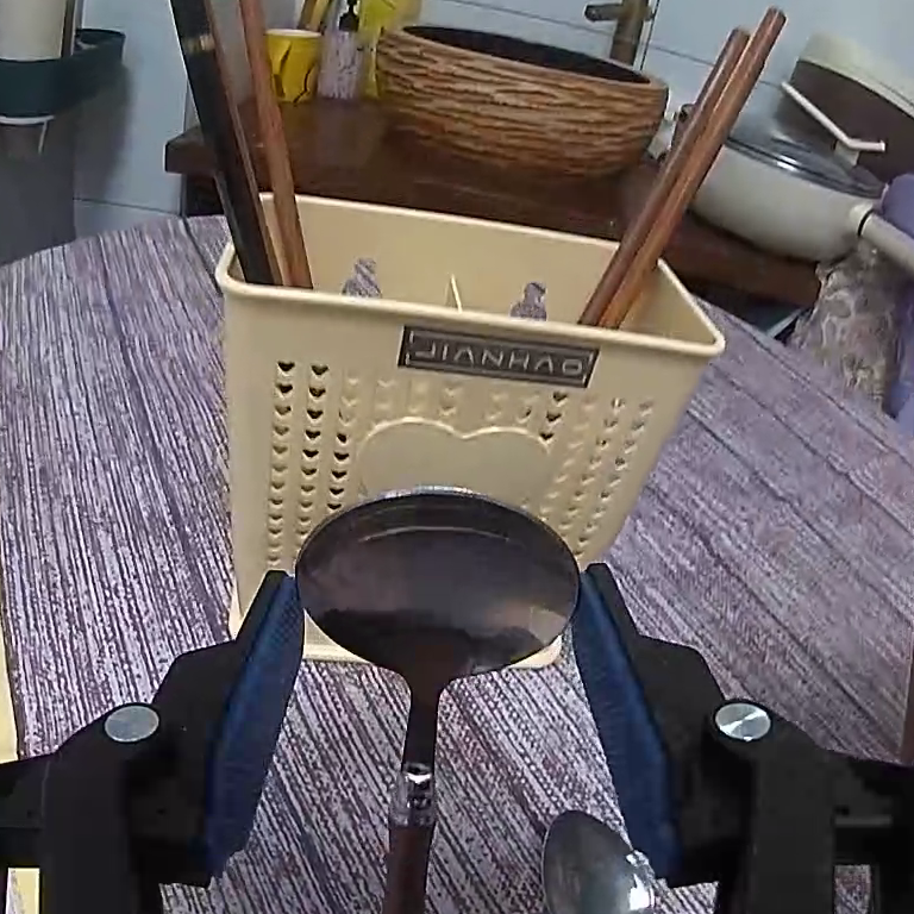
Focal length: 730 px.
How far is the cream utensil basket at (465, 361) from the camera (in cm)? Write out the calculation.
Physical size ~ 13.4 cm
Edge pixels: (227, 403), (699, 375)
Size in pixels = sqrt((699 - 227)**2 + (403 - 375)**2) = 473 px
Distance = focal length * physical size / size in pixels = 730 * 13.4 / 473 = 20.7 cm
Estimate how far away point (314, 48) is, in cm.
98.9
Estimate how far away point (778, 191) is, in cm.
72.9
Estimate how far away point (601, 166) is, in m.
0.83
